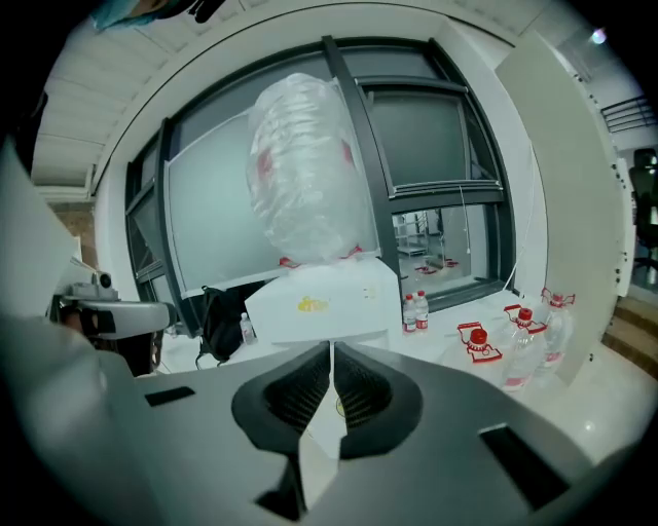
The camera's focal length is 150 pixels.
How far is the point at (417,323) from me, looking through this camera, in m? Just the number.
0.730
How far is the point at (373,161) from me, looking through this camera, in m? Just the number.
0.748
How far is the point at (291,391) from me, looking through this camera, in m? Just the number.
0.062
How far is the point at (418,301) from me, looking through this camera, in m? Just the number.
0.726
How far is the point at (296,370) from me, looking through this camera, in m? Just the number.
0.067
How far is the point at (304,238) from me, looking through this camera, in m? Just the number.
0.293
